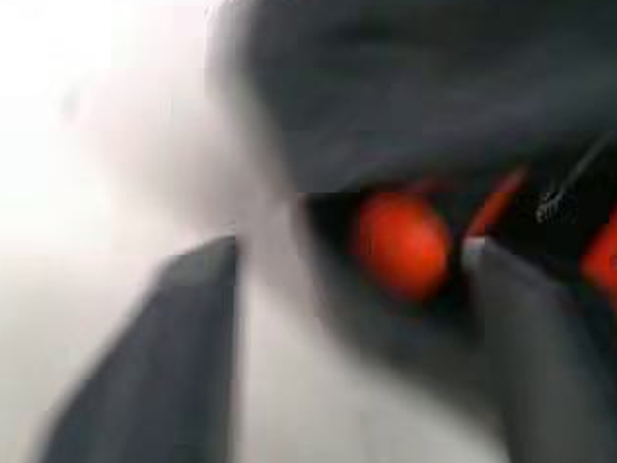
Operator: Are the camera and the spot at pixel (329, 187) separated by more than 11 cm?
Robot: Yes
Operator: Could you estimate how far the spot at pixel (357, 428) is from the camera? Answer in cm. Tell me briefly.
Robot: I'd say 12.4 cm.
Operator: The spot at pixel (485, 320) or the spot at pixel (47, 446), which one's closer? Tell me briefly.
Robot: The spot at pixel (47, 446) is nearer the lens.
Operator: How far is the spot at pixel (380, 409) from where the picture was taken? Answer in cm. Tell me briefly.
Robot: 12.8 cm or so.
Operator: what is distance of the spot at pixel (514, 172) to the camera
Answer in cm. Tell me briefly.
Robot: 15.0 cm or so.
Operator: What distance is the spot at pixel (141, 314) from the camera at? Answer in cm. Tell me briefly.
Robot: About 7.9 cm from the camera.
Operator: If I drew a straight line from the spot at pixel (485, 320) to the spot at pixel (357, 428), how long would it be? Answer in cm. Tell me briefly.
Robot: Just about 2.8 cm.
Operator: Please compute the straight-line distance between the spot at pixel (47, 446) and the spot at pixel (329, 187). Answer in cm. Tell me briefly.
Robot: They're about 8.4 cm apart.
